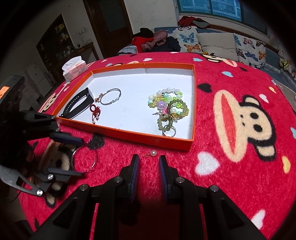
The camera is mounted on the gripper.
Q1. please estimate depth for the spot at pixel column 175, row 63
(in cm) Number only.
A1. 22.1

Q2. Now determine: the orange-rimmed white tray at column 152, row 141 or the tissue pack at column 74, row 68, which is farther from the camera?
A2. tissue pack

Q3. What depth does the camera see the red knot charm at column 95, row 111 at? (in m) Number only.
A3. 0.210

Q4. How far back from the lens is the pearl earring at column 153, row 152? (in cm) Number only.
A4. 14.3

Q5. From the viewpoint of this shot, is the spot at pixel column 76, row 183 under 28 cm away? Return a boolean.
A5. True

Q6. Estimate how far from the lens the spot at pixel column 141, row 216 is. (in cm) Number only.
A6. 9.6

